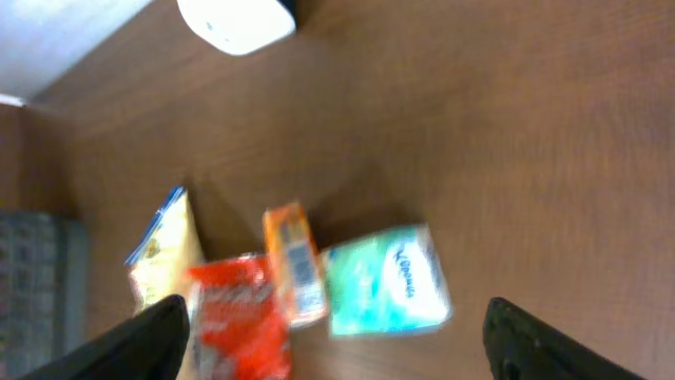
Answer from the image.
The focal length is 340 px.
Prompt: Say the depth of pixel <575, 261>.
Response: 6.6 in

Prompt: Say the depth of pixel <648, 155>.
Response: 6.1 in

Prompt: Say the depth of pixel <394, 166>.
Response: 9.0 in

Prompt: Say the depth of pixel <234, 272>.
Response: 11.2 in

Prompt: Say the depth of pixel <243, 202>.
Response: 12.4 in

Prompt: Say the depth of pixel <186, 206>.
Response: 13.2 in

